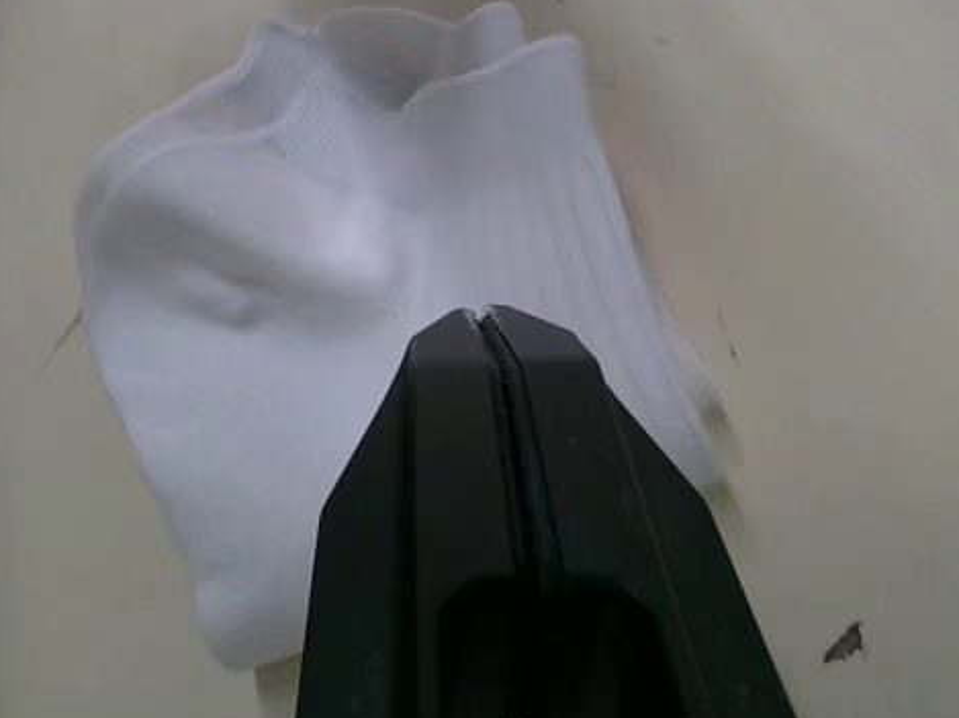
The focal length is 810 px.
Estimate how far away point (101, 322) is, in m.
0.144
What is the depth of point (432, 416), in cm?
6.9
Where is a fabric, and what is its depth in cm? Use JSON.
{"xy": [391, 170], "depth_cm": 15.2}
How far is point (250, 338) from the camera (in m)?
0.134
